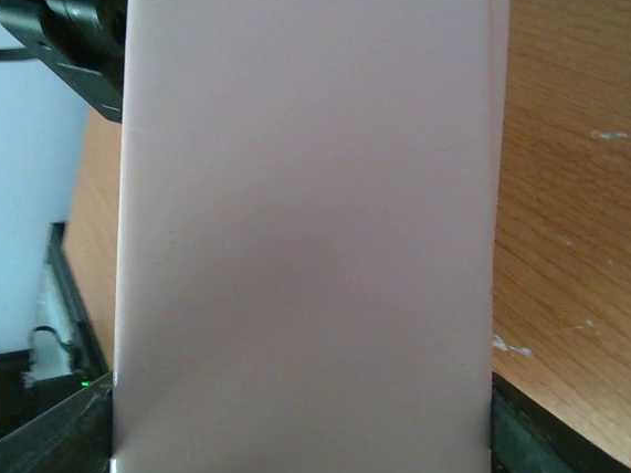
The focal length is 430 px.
From the case at 313,218 to point 189,410 it is 3.7 cm.
Looking through the camera, the case at 313,218 is about 6.7 cm away.
Along the camera's viewing axis, point 189,410 is 6.9 cm out.
Checking point 298,307 against point 555,51, the one with less depth is point 298,307.
Along the camera's viewing axis, point 213,164 is 6.6 cm out.
The difference in camera distance, point 600,111 minus point 430,294, is 7.3 cm.
Point 302,279 appears at a camera distance of 6.7 cm.
